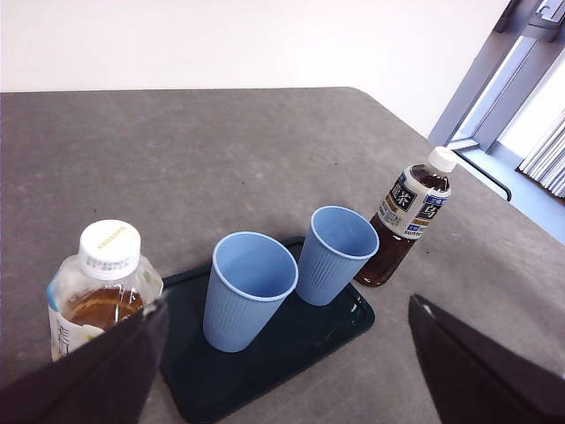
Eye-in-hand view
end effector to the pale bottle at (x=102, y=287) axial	8.7 centimeters
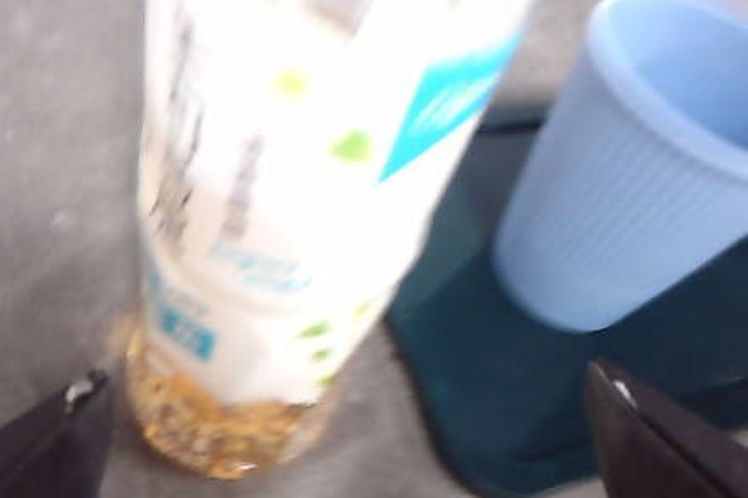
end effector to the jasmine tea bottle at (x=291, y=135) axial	0.9 centimeters
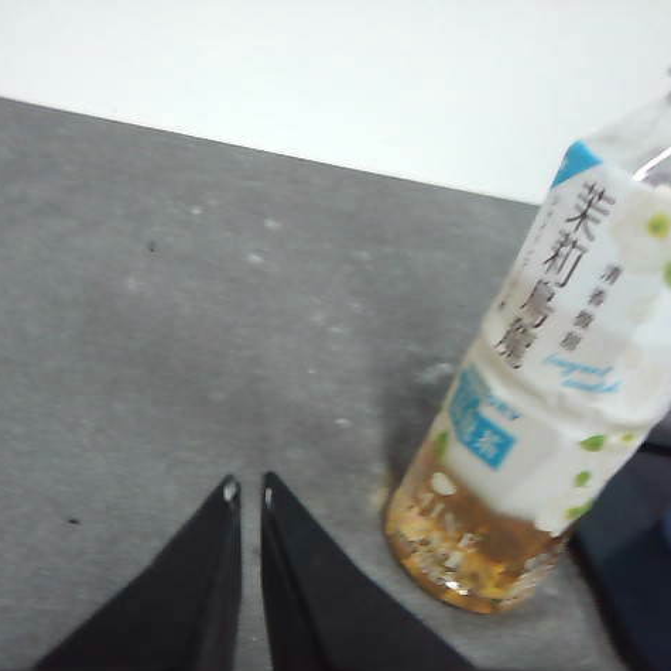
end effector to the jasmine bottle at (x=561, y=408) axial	7.4 centimeters
